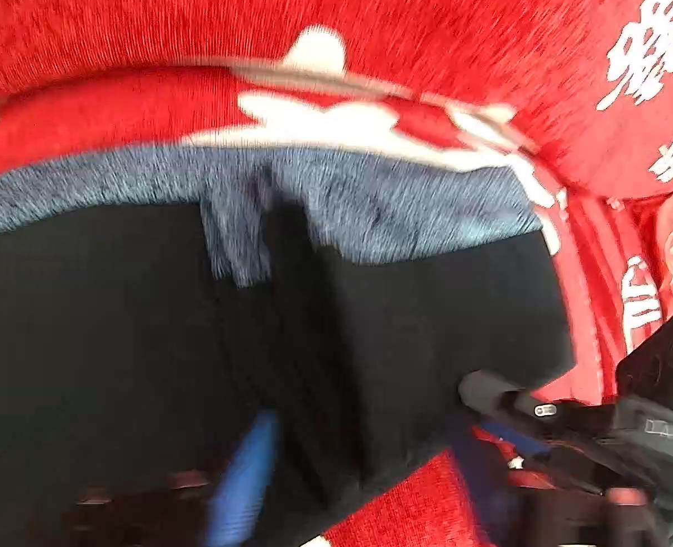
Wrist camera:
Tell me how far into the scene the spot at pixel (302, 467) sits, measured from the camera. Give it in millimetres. around 143 mm
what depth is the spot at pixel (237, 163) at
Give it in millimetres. around 178 mm
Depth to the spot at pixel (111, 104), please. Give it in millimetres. around 155 mm
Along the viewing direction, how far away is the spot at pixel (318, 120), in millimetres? around 212 mm
